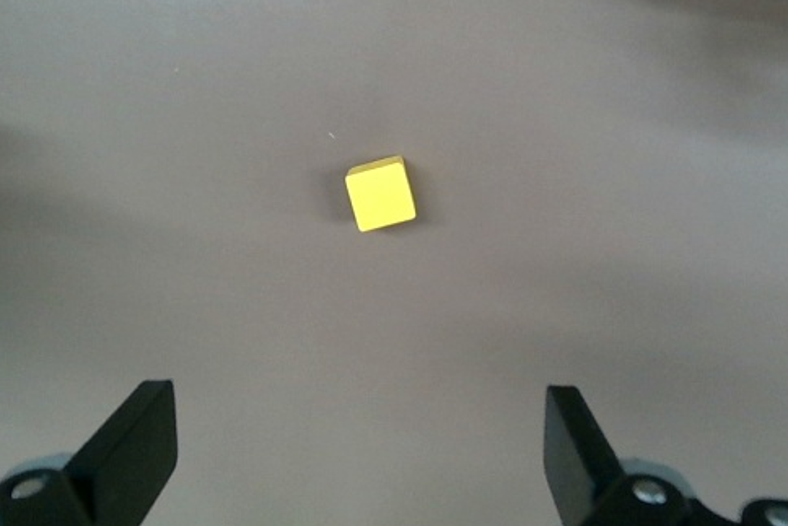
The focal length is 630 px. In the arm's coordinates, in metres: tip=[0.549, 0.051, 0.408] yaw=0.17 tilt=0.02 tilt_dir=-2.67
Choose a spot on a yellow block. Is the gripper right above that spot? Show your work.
Yellow block: at (380, 189)
Where the gripper would land: (400, 189)
Offset right in the picture ≈ -0.016 m
Offset up in the picture ≈ 0.000 m
Picture right, in the arm's axes = (cos(yaw), sin(yaw)) = (cos(0.17), sin(0.17)) = (0.986, 0.169)
Picture up, in the arm's axes = (-sin(yaw), cos(yaw)) = (-0.169, 0.986)
Move = offset right · picture right + offset up · picture up = -0.016 · (0.986, 0.169) + 0.000 · (-0.169, 0.986) = (-0.016, -0.003) m
Goal = tip + move = (0.549, 0.051) + (-0.016, -0.003) = (0.533, 0.048) m
Length of the move = √((-0.016)² + (-0.003)²) = 0.016 m
Lined up (within 0.02 m)? 0.016 < 0.02, so yes
